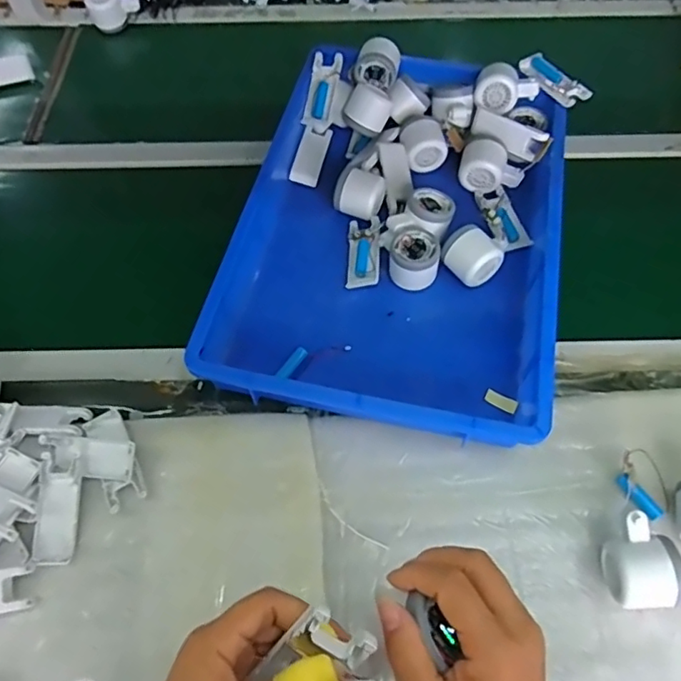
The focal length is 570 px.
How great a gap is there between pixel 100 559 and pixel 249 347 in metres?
0.257

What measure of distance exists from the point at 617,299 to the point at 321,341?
0.394 m

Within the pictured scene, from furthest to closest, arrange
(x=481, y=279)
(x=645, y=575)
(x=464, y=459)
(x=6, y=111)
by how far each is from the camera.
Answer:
(x=6, y=111)
(x=481, y=279)
(x=464, y=459)
(x=645, y=575)

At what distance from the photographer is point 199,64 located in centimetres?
101.2

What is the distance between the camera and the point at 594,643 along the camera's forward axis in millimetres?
507

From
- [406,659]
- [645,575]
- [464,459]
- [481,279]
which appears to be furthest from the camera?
[481,279]

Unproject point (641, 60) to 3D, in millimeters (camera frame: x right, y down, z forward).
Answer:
(509, -474, 956)

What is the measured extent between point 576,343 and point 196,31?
0.836m

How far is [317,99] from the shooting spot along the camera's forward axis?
791 mm

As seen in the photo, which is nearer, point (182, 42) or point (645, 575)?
point (645, 575)

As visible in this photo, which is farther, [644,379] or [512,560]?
[644,379]

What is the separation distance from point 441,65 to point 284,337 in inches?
18.37

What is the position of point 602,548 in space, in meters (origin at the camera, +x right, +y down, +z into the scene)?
(0.244, 0.193, 0.526)

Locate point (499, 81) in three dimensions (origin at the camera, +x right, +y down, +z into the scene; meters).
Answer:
(0.213, -0.348, 0.758)

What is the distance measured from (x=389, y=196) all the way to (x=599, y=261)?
0.300m

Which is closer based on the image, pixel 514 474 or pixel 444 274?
pixel 514 474

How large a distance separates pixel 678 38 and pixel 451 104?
1.628ft

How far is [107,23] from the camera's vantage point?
962 millimetres

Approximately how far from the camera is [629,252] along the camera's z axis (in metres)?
0.765

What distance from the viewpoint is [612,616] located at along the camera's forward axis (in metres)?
0.513

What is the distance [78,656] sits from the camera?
20.15 inches

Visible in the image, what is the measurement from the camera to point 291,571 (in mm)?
541

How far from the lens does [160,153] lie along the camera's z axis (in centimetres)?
81.9
